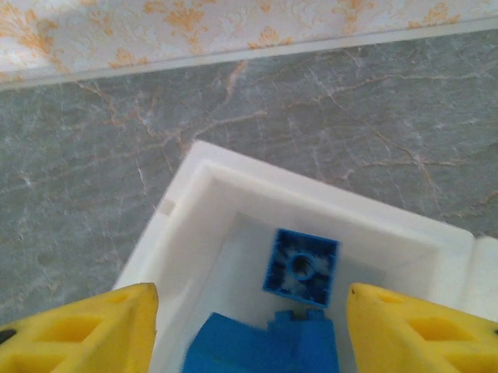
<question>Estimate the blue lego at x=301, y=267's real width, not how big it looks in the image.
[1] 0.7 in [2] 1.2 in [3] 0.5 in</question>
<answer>2</answer>
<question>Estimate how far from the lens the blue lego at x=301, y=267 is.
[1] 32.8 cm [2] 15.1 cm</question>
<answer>2</answer>
